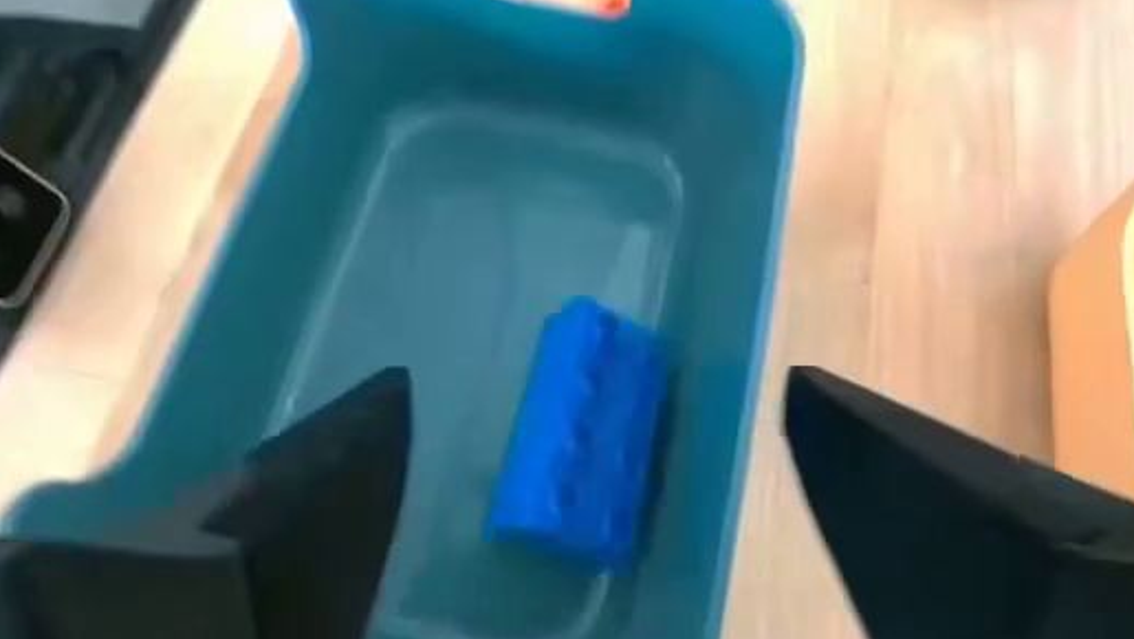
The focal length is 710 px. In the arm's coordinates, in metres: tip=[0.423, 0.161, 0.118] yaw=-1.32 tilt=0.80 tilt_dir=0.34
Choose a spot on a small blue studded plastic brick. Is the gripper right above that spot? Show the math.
Small blue studded plastic brick: pixel (573, 481)
Where the gripper would land: (597, 483)
Offset right in the picture: about -0.006 m
Offset up in the picture: about 0.001 m
Picture right, in the arm's axes = (cos(yaw), sin(yaw)) = (cos(-1.32), sin(-1.32)) = (0.248, -0.969)
Picture up, in the arm's axes = (-sin(yaw), cos(yaw)) = (0.969, 0.248)
Move = offset right * picture right + offset up * picture up = -0.006 * (0.248, -0.969) + 0.001 * (0.969, 0.248) = (-0.001, 0.006) m
New position = tip + move = (0.423, 0.161) + (-0.001, 0.006) = (0.422, 0.167) m
Length of the move = sqrt((-0.001)^2 + 0.006^2) = 0.006 m
Lined up (within 0.02 m)? 0.006 < 0.02, so yes
